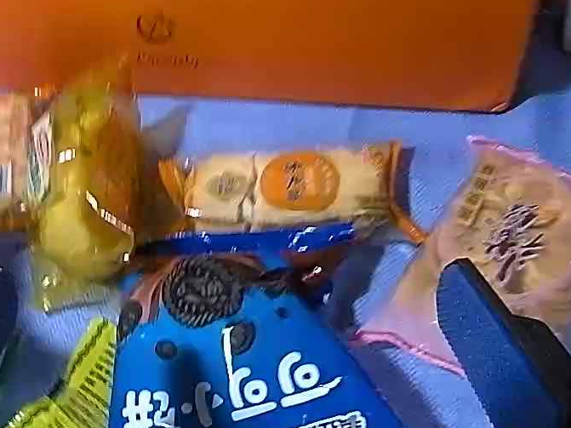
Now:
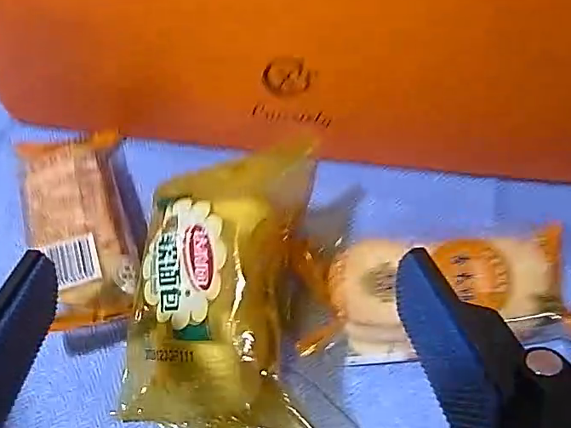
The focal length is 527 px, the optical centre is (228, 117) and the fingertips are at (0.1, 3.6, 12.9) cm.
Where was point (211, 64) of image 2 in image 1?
[117, 24]
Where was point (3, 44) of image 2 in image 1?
out of view
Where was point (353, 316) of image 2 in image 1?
[193, 210]
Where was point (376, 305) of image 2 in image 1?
[213, 202]
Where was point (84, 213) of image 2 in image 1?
[10, 147]
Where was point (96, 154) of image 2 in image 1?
[30, 102]
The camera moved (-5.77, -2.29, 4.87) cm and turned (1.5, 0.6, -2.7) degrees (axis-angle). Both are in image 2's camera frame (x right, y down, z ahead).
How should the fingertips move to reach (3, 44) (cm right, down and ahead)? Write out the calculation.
In image 1: out of view, so can't triangulate
Depth by eye ≈ 22.9 cm
Right of the camera ≈ -10.5 cm
Down from the camera ≈ -3.4 cm
From the fingertips = (right, down, depth) - fingertips = (-10.5, -3.4, 22.9) - (0.1, 3.6, 12.9) = (-10.6, -7.0, 10.0) cm
Between the fingers? no
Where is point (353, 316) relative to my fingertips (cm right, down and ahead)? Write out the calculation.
In image 1: (193, 210)
Lens distortion: large, but it has little effect on this depth
With the camera's turn undone = (193, 210) rotated by (-1.5, -0.6, 2.7) degrees = (183, 222)
Shift in x = 183 - 353 = -170 px
Pixels from centre = 183 - 228 = -45 px
Depth = (focal length · move right - pixels from centre · move ahead) / shift = (527 · (-5.77) - (-45) · 4.87) / (-170) = (-3040.79 - (-219.15)) / (-170) = -2821.64 / (-170) = 16.6 cm
Right of the camera ≈ 4.2 cm
Down from the camera ≈ 6.7 cm
From the fingertips = (right, down, depth) - fingertips = (4.2, 6.7, 16.6) - (0.1, 3.6, 12.9) = (4.1, 3.1, 3.7) cm
Between the fingers? no
